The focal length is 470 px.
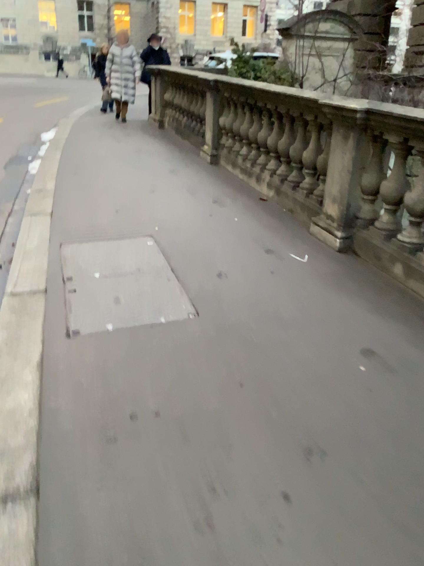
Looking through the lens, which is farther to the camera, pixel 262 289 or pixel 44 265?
pixel 44 265

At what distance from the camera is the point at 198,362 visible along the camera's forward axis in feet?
7.48

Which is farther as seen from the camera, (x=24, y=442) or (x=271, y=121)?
(x=271, y=121)

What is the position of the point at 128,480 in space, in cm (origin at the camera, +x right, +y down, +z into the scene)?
(-29, 71, 164)

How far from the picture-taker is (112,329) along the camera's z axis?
2.53 meters

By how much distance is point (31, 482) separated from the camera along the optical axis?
1.64 m

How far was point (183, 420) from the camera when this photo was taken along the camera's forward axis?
1914 mm

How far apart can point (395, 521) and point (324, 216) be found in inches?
106

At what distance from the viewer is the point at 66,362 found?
2.25 meters

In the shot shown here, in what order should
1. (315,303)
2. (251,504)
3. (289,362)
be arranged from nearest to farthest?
(251,504)
(289,362)
(315,303)

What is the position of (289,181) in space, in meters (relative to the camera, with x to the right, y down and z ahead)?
(0.77, -0.94, 4.61)

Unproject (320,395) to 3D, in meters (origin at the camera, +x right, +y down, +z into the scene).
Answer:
(0.48, 0.53, 2.07)

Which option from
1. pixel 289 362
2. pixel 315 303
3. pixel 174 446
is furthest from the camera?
pixel 315 303

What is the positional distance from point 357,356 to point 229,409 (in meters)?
0.78

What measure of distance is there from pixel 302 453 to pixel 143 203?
325 cm

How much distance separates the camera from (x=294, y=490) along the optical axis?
1617 mm

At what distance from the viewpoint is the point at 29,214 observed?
4.36 metres

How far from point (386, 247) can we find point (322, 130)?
1236mm

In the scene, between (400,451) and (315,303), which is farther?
(315,303)

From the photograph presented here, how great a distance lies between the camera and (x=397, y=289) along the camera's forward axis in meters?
3.05

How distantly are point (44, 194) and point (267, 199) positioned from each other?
7.57 feet

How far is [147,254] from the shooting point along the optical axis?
3.49 meters

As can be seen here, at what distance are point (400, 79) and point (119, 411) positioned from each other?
10.9 ft
